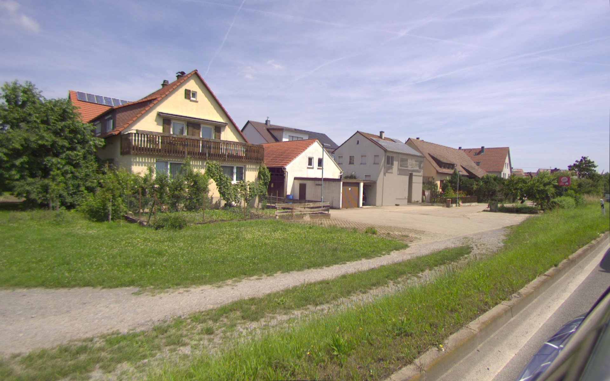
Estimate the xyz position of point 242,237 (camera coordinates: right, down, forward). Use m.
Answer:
(-1.78, 1.49, 9.58)

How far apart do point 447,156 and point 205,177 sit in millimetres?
52632

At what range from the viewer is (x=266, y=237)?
9926 millimetres

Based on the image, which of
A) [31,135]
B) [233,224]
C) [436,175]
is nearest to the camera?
[233,224]

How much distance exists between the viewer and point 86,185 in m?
17.4

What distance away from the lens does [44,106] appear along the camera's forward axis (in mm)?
17895

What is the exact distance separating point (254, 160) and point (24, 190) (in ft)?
42.3

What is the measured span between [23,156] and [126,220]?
7542mm

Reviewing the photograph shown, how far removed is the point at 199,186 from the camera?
18.6 metres

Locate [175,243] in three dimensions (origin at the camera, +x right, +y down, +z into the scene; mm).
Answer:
(-3462, 1516, 8692)

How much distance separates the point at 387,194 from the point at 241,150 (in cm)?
2615

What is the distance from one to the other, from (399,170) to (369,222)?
30.0m

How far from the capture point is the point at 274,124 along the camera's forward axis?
50.4 m

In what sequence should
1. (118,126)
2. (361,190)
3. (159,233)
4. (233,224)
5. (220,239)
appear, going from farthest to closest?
(361,190) > (118,126) > (233,224) > (159,233) > (220,239)

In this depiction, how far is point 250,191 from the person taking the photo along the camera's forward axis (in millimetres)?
22230

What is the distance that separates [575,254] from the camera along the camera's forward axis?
21.4ft

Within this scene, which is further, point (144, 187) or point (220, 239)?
point (144, 187)

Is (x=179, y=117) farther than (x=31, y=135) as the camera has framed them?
Yes

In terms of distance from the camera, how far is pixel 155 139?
18.3 m

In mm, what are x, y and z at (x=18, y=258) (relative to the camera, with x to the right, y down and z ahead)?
(-6017, 1476, 6724)

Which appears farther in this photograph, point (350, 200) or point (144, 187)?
point (350, 200)

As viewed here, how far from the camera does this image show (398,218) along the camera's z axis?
19.7 meters

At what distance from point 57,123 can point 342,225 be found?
1613 centimetres
